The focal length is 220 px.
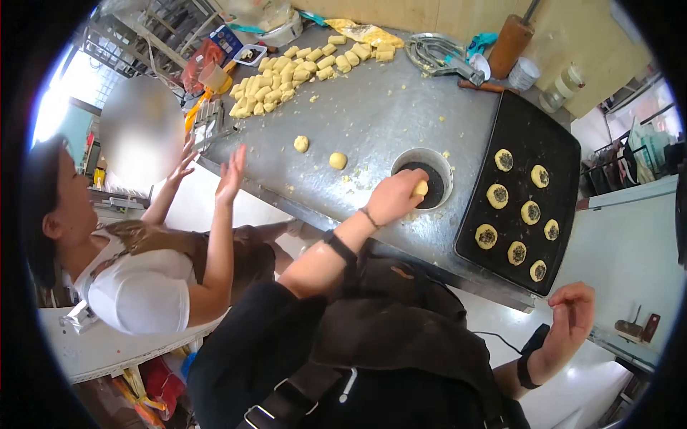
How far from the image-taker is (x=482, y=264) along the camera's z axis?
532mm

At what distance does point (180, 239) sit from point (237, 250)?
0.336 meters

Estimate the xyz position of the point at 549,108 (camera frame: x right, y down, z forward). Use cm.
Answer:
(72.6, -40.5, 53.1)

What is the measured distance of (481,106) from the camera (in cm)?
58.9

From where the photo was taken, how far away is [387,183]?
15.53 inches

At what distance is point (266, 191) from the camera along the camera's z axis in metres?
0.643

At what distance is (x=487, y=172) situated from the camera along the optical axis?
0.551m

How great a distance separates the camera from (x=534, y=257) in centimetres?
50.2

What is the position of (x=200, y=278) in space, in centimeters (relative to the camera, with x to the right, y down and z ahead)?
(-41.5, 16.7, 45.1)

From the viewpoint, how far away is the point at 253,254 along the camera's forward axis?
2.521 ft

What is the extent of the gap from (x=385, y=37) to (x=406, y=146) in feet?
1.537

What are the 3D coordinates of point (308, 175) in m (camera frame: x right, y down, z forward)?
(-0.152, -0.119, 0.651)

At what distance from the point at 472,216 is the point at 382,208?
321 mm

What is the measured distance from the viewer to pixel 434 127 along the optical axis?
0.601 metres

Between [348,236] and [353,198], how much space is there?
263 mm

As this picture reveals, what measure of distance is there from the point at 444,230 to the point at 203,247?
0.703 meters

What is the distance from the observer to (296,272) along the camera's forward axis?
35.4 cm

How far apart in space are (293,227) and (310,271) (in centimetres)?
103.8
